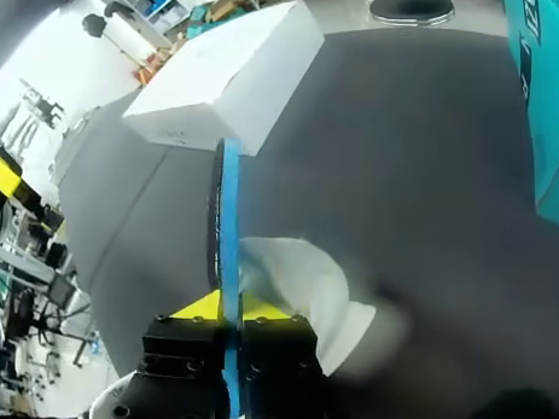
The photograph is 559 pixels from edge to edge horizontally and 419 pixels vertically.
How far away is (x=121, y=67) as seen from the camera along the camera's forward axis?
134.02 inches

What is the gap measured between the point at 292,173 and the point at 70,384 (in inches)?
107.82

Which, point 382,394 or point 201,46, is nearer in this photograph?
point 382,394

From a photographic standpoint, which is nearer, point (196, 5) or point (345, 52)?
point (345, 52)

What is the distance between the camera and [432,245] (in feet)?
0.61

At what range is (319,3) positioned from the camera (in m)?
2.28

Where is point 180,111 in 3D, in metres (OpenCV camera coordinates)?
(-0.136, -0.138, 0.320)

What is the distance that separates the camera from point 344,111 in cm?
30.1

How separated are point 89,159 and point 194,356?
3.891 ft

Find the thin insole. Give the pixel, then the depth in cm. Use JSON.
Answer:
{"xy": [227, 207], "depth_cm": 9.6}

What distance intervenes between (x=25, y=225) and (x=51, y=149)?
1.31 meters

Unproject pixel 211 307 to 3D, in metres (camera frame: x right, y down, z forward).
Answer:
(-0.025, 0.038, 0.091)

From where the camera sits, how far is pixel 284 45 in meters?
0.33

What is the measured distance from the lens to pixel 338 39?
383 mm

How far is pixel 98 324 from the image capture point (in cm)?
34.3

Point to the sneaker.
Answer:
[309,279]

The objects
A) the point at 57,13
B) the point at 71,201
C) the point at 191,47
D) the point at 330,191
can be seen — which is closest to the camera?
the point at 330,191

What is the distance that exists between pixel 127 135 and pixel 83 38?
429.7cm

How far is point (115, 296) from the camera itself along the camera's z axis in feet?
1.16
